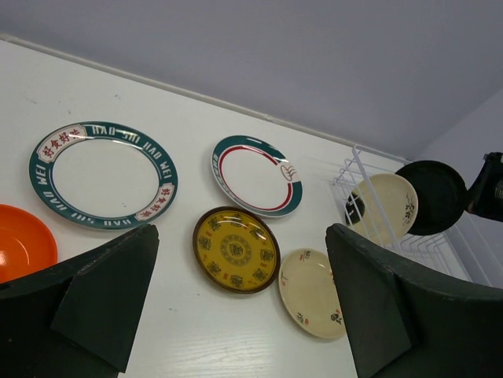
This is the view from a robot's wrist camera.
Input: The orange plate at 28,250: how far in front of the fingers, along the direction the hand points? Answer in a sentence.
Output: That'd be 93 mm.
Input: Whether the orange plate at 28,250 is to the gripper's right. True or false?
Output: False.
